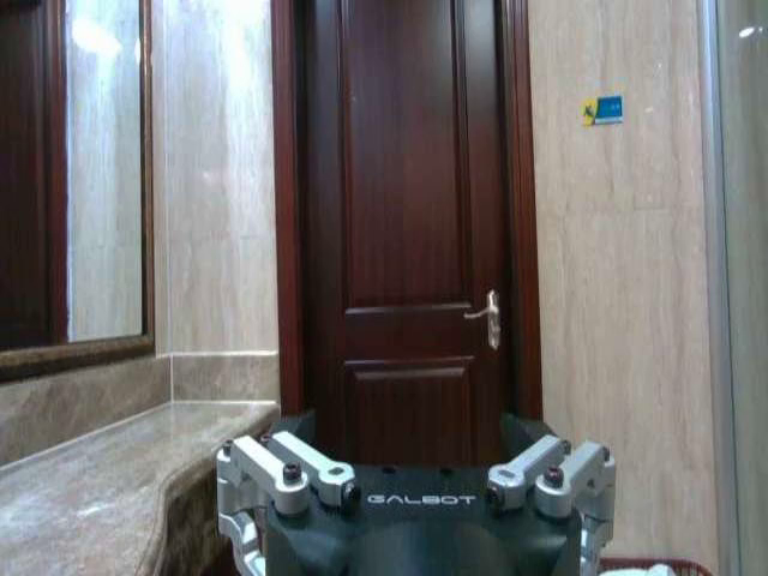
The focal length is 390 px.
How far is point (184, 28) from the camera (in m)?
1.342
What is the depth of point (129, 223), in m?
1.304
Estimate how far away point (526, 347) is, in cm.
119.6
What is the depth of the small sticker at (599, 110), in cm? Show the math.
Physical size ≈ 12.2 cm
Edges: (582, 112), (621, 109)
Apparent size = sqrt((621 - 582)^2 + (112 - 109)^2) = 39 px
Depth = focal length * physical size / apparent size = 390 * 12.2 / 39 = 122.0 cm
